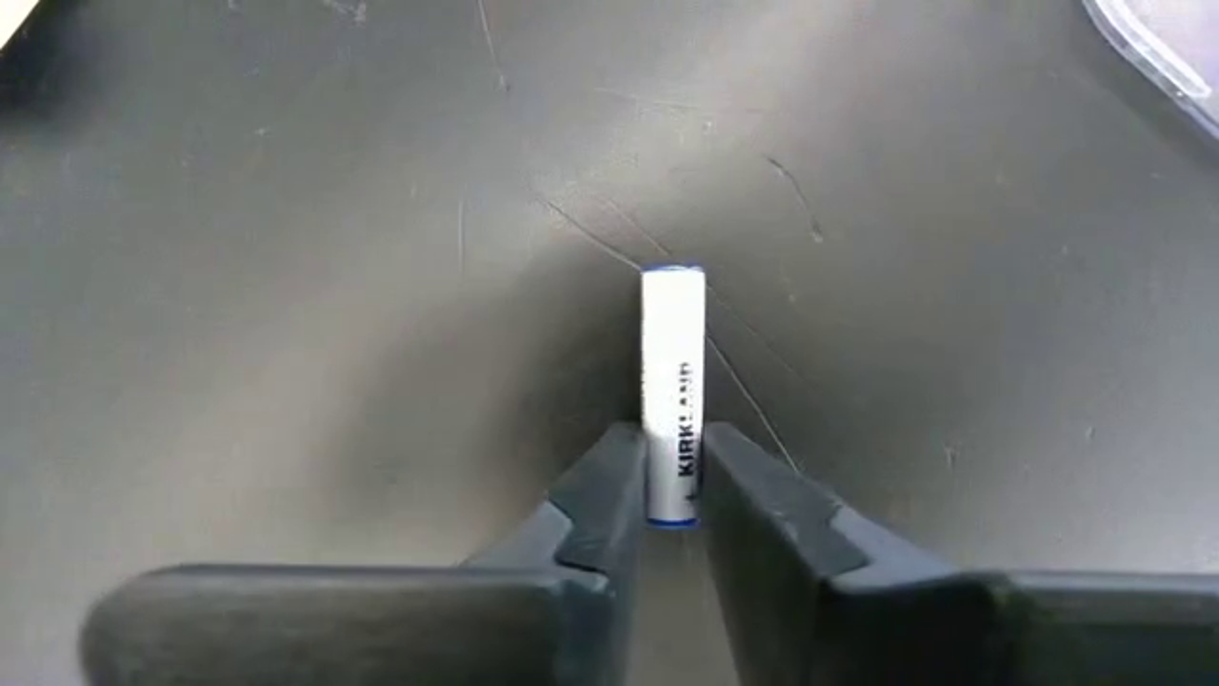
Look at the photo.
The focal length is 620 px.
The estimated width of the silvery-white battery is 1.0 centimeters.
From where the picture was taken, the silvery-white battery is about 9.9 centimeters away.
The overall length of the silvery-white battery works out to 4.2 centimeters.
